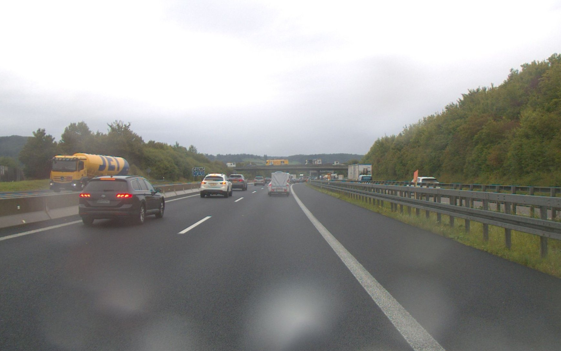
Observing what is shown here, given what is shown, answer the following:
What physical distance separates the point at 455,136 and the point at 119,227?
56997 millimetres

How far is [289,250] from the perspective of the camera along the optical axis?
35.9 feet

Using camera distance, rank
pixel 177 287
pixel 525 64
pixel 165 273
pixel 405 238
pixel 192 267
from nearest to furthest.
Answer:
1. pixel 177 287
2. pixel 165 273
3. pixel 192 267
4. pixel 405 238
5. pixel 525 64

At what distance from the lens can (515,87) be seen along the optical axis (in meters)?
59.2

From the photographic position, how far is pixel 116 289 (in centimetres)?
714

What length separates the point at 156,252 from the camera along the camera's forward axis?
1051cm

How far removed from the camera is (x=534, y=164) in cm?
4519

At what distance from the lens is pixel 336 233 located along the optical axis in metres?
14.3

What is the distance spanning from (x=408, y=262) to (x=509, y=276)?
1.80 metres

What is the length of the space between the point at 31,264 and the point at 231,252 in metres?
3.65

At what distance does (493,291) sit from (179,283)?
4.38 m

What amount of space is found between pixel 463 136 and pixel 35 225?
55.7 metres

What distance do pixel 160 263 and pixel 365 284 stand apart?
3.77 meters

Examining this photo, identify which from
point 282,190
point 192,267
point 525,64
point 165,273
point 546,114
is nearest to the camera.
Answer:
point 165,273

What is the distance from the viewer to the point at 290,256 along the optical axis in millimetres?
10146

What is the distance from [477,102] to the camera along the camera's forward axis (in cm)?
6609

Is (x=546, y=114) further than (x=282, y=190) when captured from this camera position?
Yes

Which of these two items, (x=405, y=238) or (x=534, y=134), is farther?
(x=534, y=134)

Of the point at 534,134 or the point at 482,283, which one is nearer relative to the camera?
the point at 482,283

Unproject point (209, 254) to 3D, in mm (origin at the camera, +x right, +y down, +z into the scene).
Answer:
(-1414, 1496, 10434)

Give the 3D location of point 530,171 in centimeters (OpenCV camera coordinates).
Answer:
(2251, -31, 4682)

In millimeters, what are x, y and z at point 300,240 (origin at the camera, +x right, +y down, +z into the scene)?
(482, 1511, 12652)

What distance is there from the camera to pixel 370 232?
48.6ft
